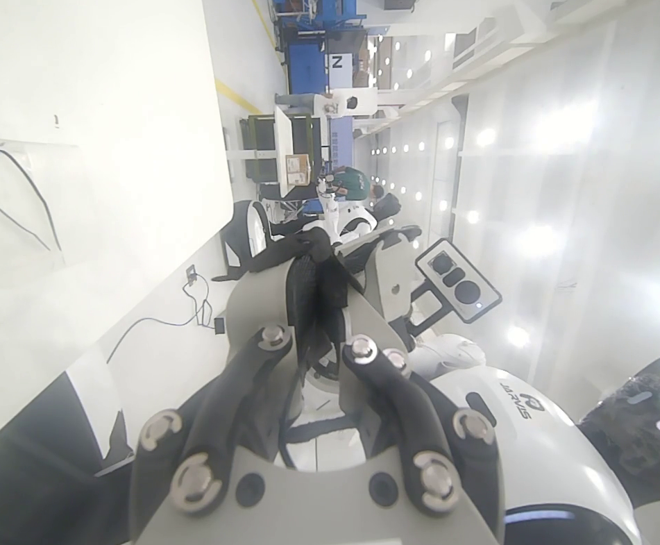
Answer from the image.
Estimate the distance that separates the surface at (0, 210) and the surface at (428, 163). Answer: The direct distance between the surface at (0, 210) and the surface at (428, 163) works out to 708 cm.
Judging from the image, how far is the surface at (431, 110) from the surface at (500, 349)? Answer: The Euclidean distance from the surface at (431, 110) to the surface at (500, 349) measures 476 cm.
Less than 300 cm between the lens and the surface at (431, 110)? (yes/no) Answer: No
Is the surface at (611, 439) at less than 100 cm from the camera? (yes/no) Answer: Yes
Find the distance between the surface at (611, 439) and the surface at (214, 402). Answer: The surface at (611, 439) and the surface at (214, 402) sit about 70 cm from each other.
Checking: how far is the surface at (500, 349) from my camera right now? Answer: The camera is separated from the surface at (500, 349) by 504 cm.
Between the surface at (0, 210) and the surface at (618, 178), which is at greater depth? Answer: Between the surface at (0, 210) and the surface at (618, 178), the one lying at greater depth is the surface at (618, 178).
